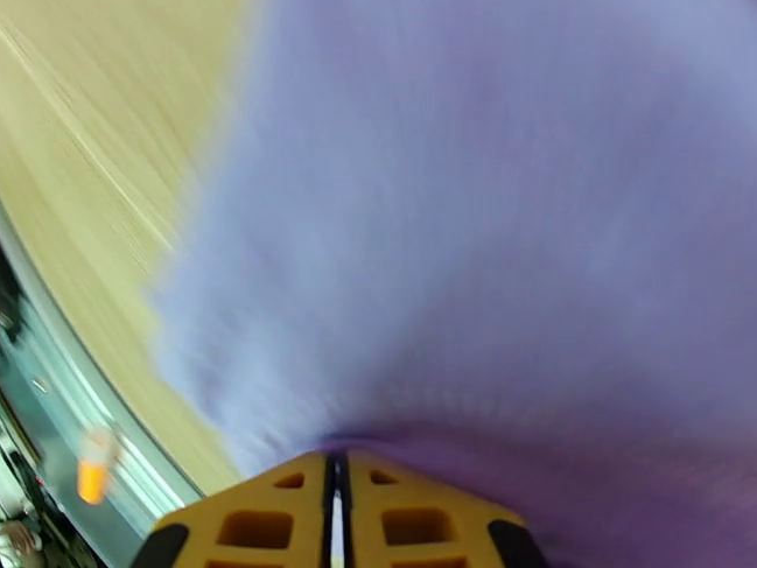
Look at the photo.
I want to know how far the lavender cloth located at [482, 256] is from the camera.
7.4 cm
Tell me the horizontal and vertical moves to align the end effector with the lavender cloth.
2.1 cm right, then 4.7 cm up
